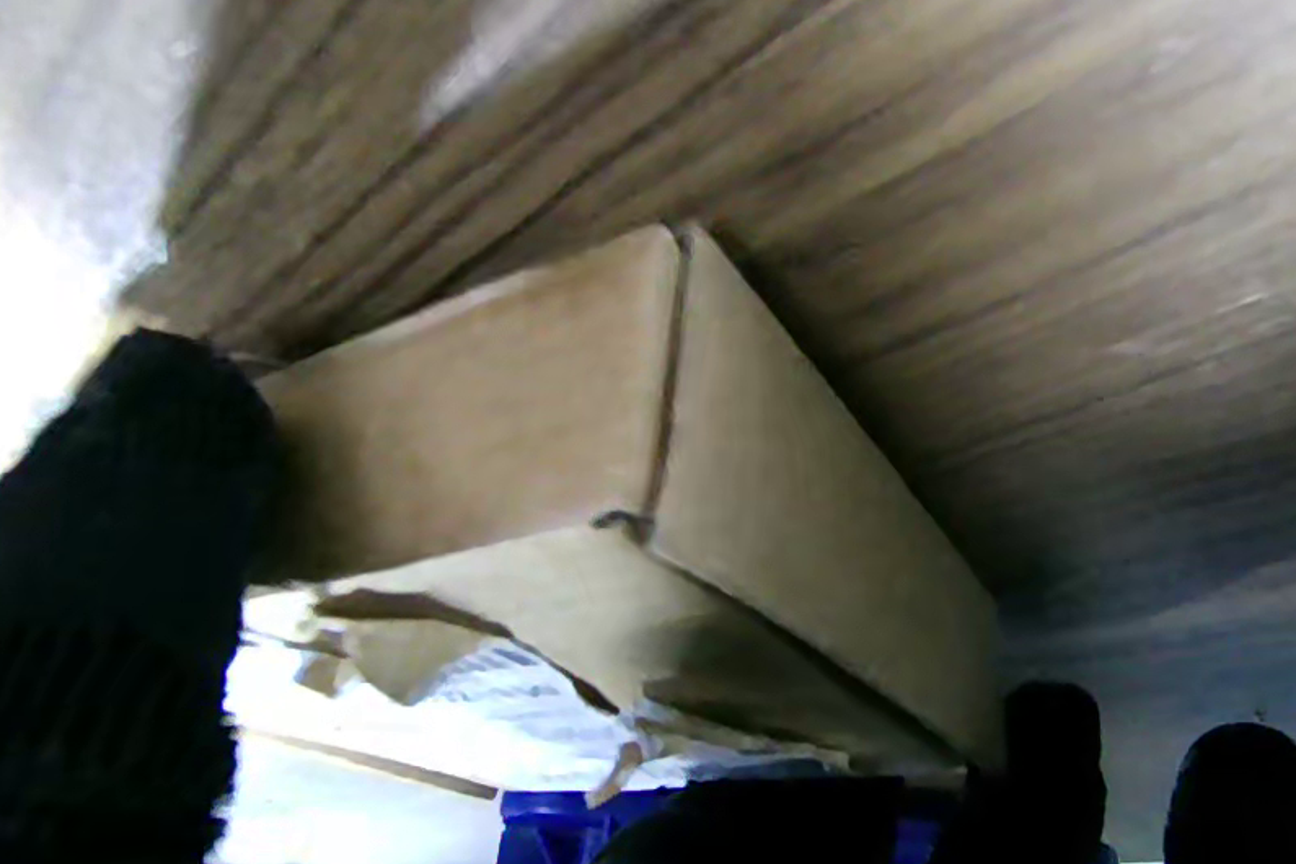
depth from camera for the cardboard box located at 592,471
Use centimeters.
~6.7 centimetres
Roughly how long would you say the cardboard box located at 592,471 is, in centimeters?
~8.2 centimetres
